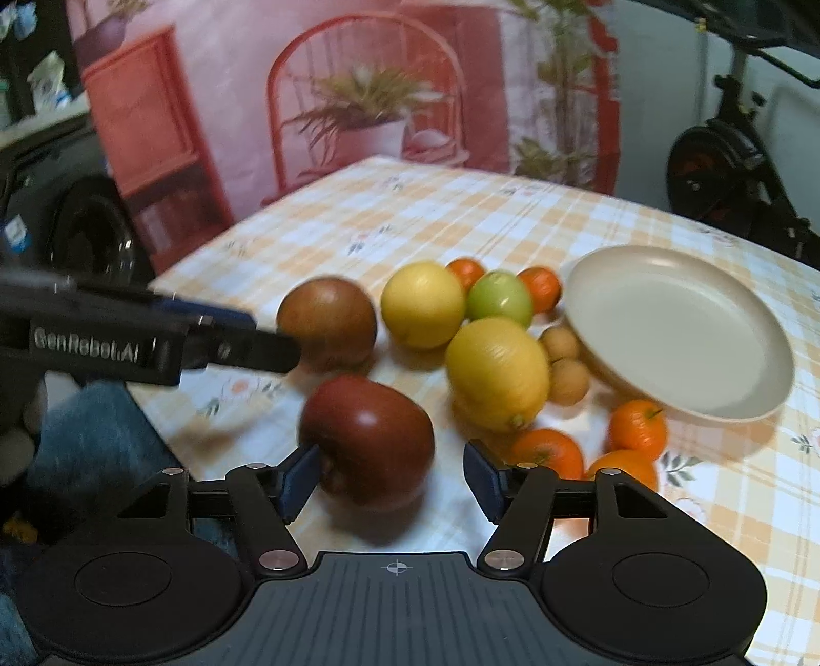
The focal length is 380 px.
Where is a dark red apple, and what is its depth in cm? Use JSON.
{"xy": [374, 438], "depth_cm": 12.9}
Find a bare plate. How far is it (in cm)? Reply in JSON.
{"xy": [664, 320], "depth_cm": 23.7}
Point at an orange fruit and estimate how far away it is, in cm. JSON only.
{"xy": [545, 447], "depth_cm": 15.8}
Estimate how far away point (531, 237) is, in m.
0.358
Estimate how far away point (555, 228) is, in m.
0.367
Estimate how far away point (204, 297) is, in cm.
36.8
